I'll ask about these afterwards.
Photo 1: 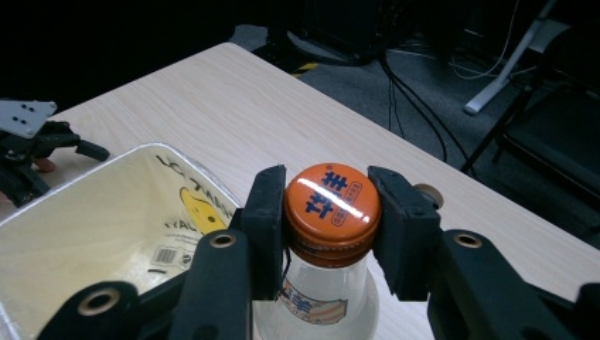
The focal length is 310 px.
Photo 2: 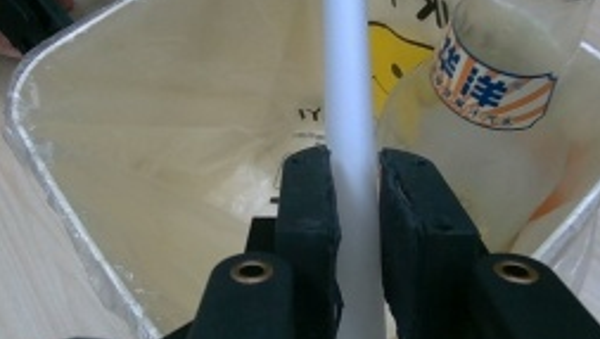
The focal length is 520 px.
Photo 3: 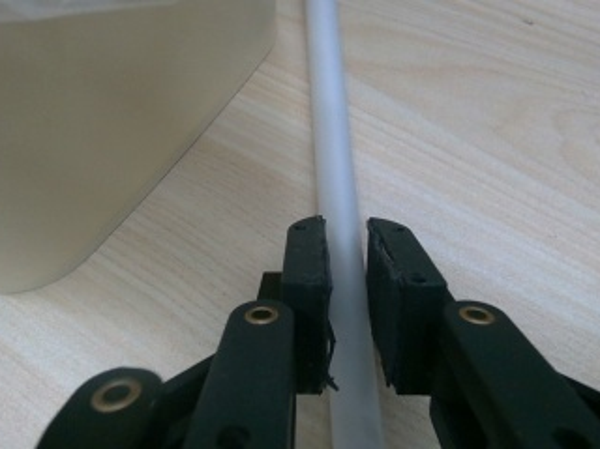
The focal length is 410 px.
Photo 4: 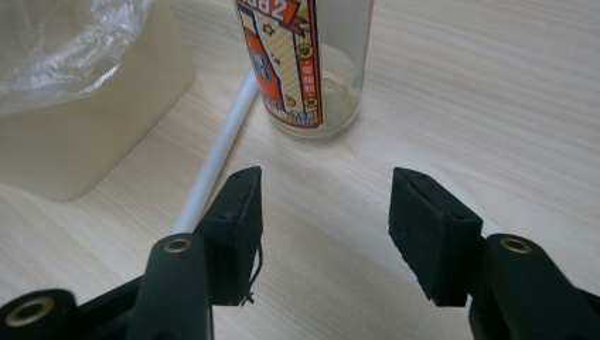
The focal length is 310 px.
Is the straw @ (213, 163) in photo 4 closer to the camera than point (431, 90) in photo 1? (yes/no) Yes.
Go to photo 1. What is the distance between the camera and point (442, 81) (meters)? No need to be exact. Around 1.8 m.
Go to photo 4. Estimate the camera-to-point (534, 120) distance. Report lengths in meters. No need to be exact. Around 0.2 m.
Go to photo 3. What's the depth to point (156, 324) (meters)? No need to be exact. Around 0.1 m.
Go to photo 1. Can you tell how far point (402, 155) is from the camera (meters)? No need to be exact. Around 0.5 m.
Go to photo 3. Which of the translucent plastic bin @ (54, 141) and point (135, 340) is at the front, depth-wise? The translucent plastic bin @ (54, 141).
